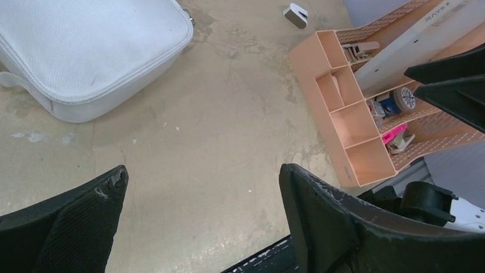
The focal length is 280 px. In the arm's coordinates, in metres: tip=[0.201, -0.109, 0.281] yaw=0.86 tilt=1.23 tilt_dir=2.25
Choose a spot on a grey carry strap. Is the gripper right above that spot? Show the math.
Grey carry strap: pixel (9, 79)
Going straight down, the gripper lands at: (124, 203)
Error right in the image ~ -0.151 m
Error up in the image ~ 0.127 m
Image right, in the arm's axes = (cos(yaw), sin(yaw)) = (cos(0.86), sin(0.86)) = (0.652, 0.758)
Image up, in the arm's axes = (-sin(yaw), cos(yaw)) = (-0.758, 0.652)
Move = error right * image right + error up * image up = -0.151 * (0.652, 0.758) + 0.127 * (-0.758, 0.652) = (-0.195, -0.032) m
Target = tip + move = (0.201, -0.109) + (-0.195, -0.032) = (0.006, -0.141) m
Length of the move = sqrt((-0.195)**2 + (-0.032)**2) = 0.198 m
Lined up (within 0.02 m)? 0.198 >= 0.02, so no
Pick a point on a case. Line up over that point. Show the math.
Case: pixel (84, 28)
Going straight down, the gripper lands at: (124, 203)
Error right in the image ~ -0.085 m
Error up in the image ~ 0.188 m
Image right, in the arm's axes = (cos(yaw), sin(yaw)) = (cos(0.86), sin(0.86)) = (0.652, 0.758)
Image up, in the arm's axes = (-sin(yaw), cos(yaw)) = (-0.758, 0.652)
Move = error right * image right + error up * image up = -0.085 * (0.652, 0.758) + 0.188 * (-0.758, 0.652) = (-0.198, 0.058) m
Target = tip + move = (0.201, -0.109) + (-0.198, 0.058) = (0.003, -0.051) m
Length of the move = sqrt((-0.198)**2 + 0.058**2) = 0.206 m
Lined up before moving (within 0.02 m)? 0.206 >= 0.02, so no
